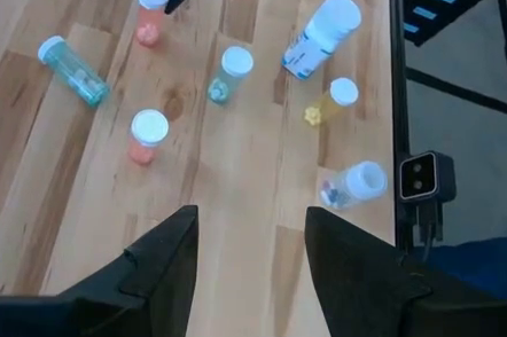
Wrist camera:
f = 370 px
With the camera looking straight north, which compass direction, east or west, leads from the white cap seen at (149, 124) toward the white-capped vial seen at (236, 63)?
east
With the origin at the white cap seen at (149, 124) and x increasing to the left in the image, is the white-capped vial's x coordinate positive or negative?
negative
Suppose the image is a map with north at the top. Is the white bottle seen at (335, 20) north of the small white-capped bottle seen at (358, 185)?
yes
